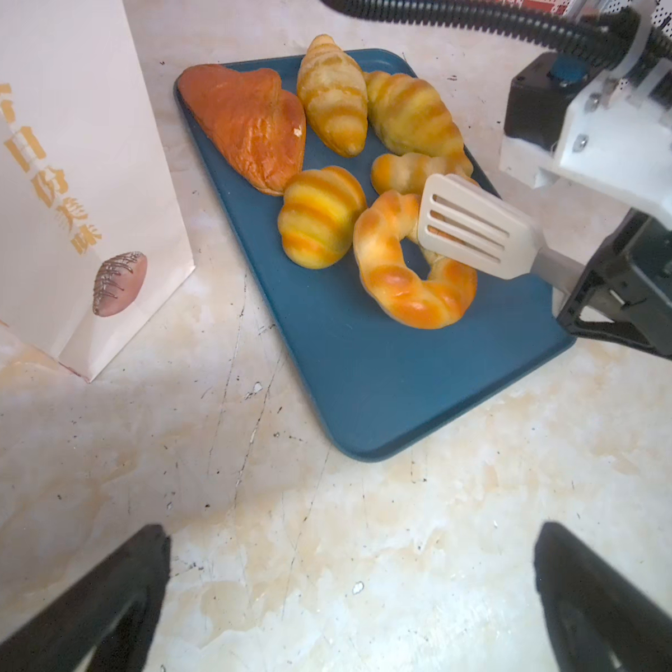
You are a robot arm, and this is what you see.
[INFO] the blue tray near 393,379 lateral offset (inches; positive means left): -1.5
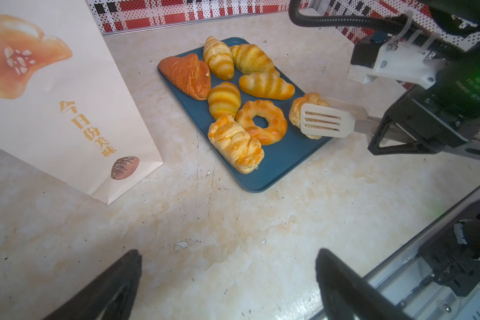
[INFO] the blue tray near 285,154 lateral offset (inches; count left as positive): -4.7
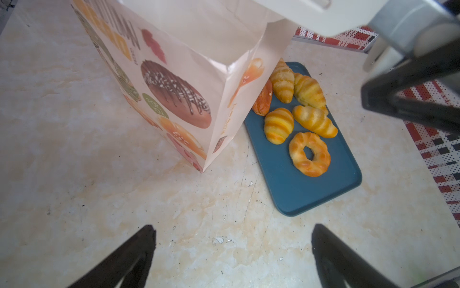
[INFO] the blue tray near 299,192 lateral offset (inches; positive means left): -6.0
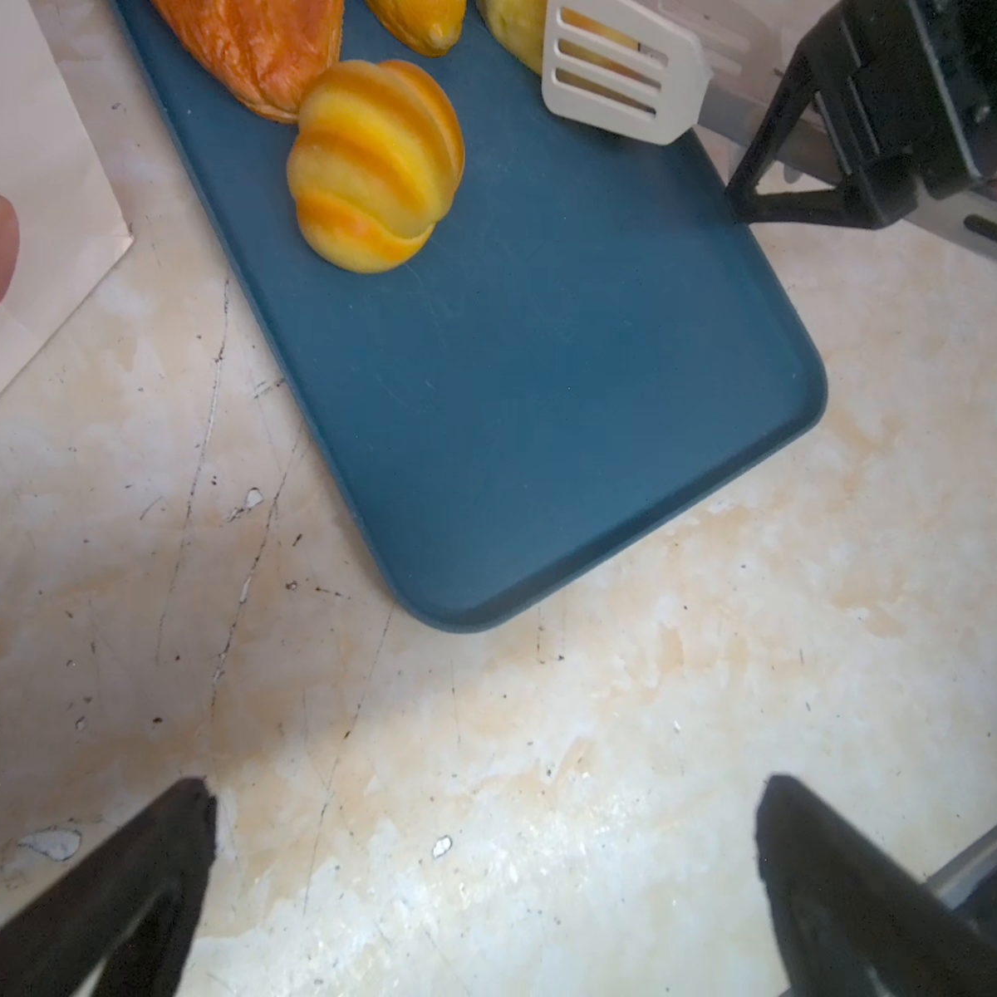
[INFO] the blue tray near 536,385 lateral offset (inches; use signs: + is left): -1.1
